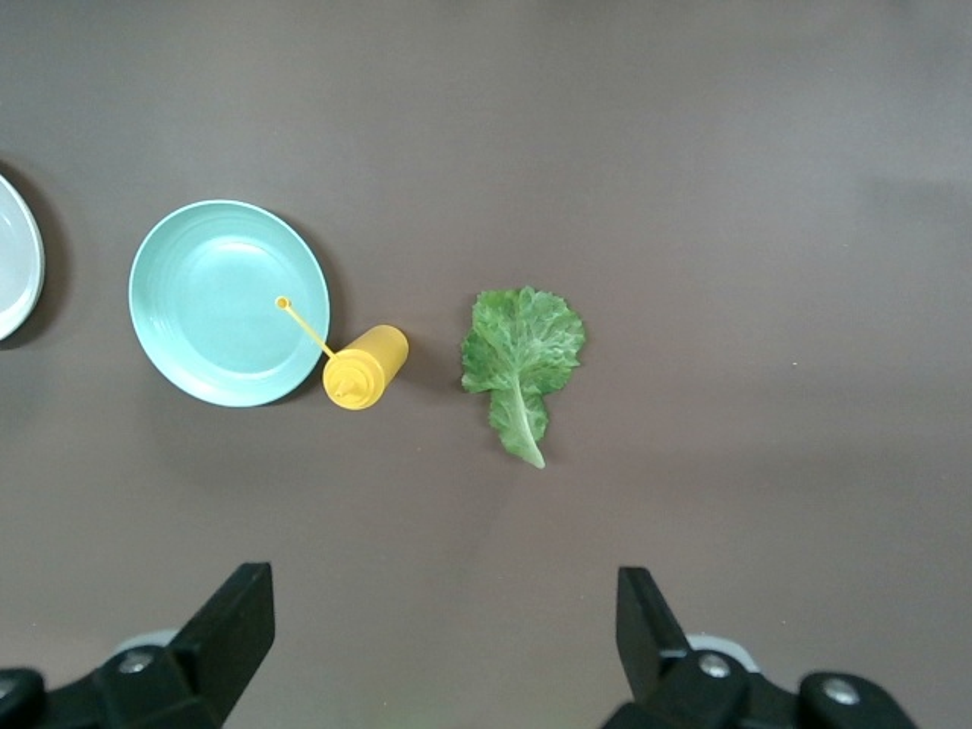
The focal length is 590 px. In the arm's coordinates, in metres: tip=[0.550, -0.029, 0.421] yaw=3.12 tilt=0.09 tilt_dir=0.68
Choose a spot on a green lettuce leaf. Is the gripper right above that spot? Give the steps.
Green lettuce leaf: at (524, 340)
Going straight down, the gripper lands at: (502, 356)
Gap right in the picture ≈ 0.022 m
Gap up in the picture ≈ 0.014 m
Picture right, in the arm's axes = (cos(yaw), sin(yaw)) = (cos(3.12), sin(3.12)) = (-1.000, 0.022)
Picture up, in the arm's axes = (-sin(yaw), cos(yaw)) = (-0.022, -1.000)
Move = gap right × picture right + gap up × picture up = 0.022 × (-1.000, 0.022) + 0.014 × (-0.022, -1.000) = (-0.022, -0.014) m
Goal = tip + move = (0.550, -0.029) + (-0.022, -0.014) = (0.528, -0.043) m
Length of the move = √((-0.022)² + (-0.014)²) = 0.026 m
Lined up (within 0.02 m)? 0.026 ≥ 0.02, so no
